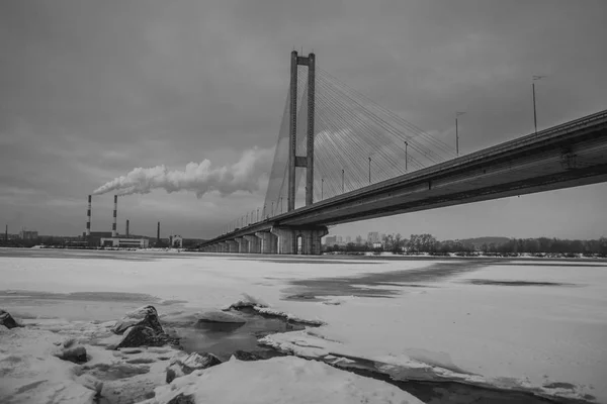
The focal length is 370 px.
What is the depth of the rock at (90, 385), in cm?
458.2
